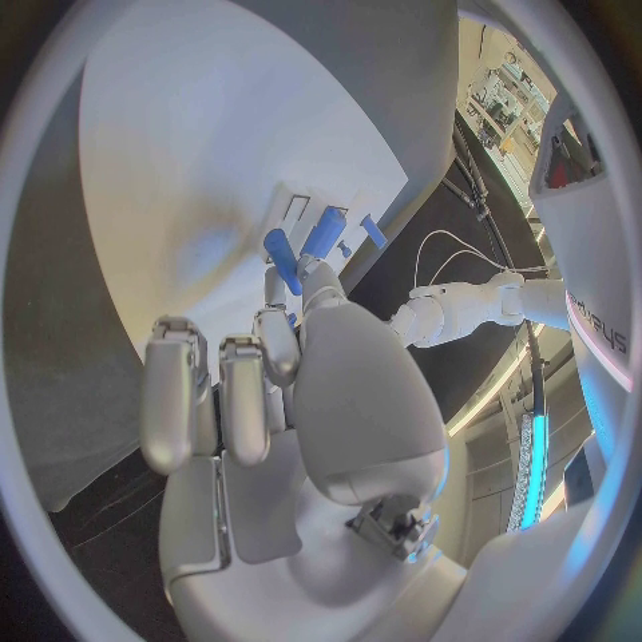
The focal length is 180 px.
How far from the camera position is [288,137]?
83 millimetres

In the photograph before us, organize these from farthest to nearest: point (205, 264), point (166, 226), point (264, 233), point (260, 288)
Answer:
point (260, 288) → point (264, 233) → point (205, 264) → point (166, 226)

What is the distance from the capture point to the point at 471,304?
313 mm

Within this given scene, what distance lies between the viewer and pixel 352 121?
10.0cm

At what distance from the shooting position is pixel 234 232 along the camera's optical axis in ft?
0.36

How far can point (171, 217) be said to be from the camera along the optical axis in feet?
0.23

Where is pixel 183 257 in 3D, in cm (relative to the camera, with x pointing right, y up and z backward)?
(-8.0, 3.1, -9.2)

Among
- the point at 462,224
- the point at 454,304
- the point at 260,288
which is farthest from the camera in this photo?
the point at 462,224

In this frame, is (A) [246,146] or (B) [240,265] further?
(B) [240,265]

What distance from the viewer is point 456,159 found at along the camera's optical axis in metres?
0.47

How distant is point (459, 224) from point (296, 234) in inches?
29.37

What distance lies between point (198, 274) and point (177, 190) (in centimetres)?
5.7

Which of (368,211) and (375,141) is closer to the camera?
(375,141)

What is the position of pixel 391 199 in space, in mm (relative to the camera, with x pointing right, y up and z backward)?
(134, 170, -275)

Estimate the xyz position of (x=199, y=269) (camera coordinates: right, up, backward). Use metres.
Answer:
(-0.079, 0.028, -0.109)

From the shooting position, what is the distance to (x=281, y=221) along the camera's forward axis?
12.0cm

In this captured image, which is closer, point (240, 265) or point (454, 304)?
point (240, 265)

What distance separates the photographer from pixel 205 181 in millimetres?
70

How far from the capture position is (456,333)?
32.4cm

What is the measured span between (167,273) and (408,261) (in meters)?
0.80

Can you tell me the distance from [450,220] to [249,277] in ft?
2.49

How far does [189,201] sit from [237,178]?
2.8 cm
